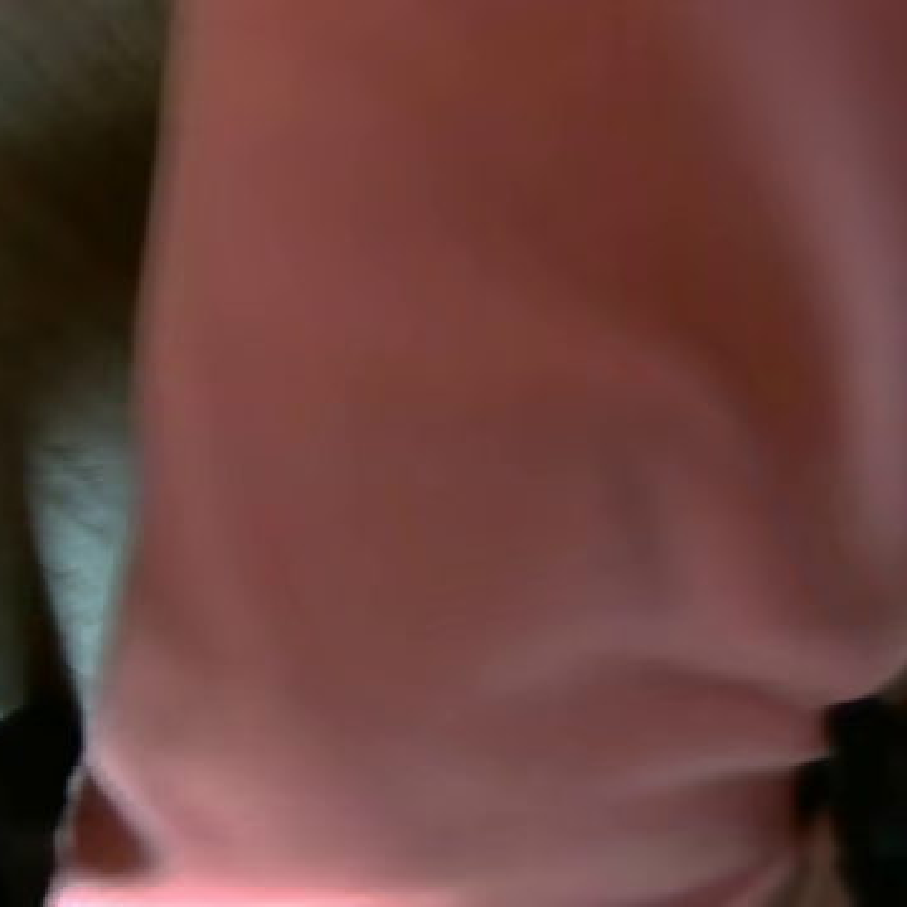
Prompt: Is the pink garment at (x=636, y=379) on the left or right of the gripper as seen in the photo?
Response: The answer is right.

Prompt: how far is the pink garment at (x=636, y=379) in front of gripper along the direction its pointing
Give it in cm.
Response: 0.8 centimetres more.

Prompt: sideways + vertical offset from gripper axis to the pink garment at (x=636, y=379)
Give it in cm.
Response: The gripper should go 2.2 centimetres right and 4.2 centimetres up.

